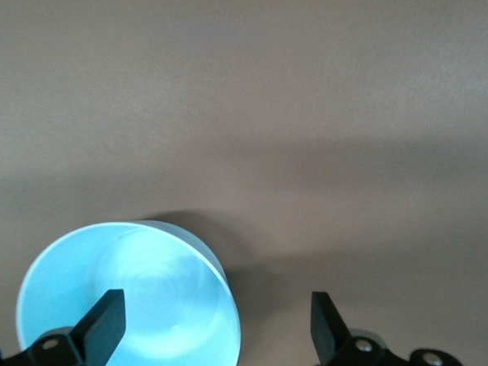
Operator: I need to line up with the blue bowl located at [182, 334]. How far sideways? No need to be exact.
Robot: left: 1 in
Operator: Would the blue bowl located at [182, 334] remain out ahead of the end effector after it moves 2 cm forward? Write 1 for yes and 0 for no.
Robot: 1
